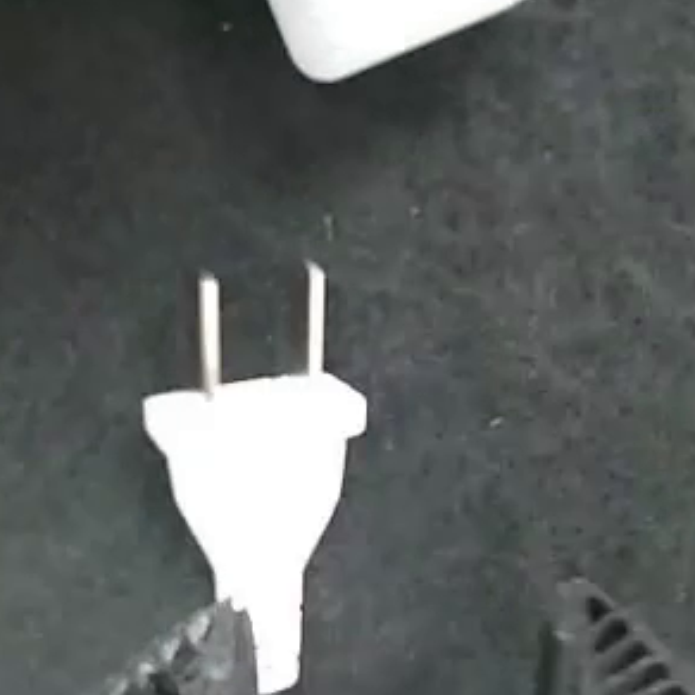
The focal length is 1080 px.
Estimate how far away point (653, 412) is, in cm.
14.8
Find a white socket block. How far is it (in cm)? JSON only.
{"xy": [358, 1], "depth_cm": 10.5}
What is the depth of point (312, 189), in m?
0.13
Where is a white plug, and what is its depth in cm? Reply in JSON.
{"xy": [253, 448], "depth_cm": 12.3}
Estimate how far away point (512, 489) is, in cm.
14.4
